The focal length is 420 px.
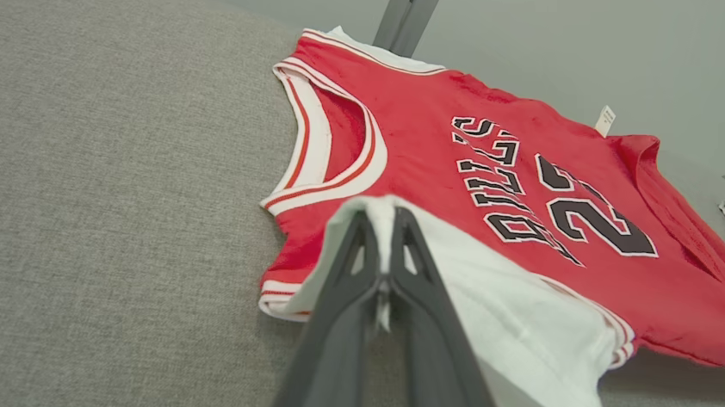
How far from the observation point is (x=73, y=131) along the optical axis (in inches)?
8.54

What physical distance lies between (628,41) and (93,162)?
894 millimetres

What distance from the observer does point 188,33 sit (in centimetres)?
31.8

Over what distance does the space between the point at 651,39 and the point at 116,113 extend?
0.906 metres

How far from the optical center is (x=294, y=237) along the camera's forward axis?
0.211 m

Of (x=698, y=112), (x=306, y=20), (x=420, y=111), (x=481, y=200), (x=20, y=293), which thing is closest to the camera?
(x=20, y=293)

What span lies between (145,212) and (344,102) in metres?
0.168

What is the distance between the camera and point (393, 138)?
0.990ft

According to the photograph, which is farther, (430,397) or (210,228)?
(210,228)

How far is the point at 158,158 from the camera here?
0.734 ft

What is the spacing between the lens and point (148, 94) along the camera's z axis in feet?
0.834

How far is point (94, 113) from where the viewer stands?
0.230 metres

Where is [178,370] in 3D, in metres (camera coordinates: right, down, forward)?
(-0.071, 0.065, 0.163)

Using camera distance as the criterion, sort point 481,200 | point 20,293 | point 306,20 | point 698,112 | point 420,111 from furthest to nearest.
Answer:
point 698,112 > point 306,20 > point 420,111 > point 481,200 > point 20,293

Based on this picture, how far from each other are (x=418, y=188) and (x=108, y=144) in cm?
17.8

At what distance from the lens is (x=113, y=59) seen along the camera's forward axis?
0.872ft

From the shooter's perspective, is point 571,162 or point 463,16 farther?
point 463,16

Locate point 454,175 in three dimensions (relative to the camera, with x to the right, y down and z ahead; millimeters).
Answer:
(67, -20, 297)

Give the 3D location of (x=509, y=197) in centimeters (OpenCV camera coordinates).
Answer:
(10.8, -0.5, 30.0)

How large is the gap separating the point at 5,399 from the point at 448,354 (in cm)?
15.9

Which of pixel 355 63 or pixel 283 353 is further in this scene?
pixel 355 63

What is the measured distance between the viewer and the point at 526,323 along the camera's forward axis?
129 mm

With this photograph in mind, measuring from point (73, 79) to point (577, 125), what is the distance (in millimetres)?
452
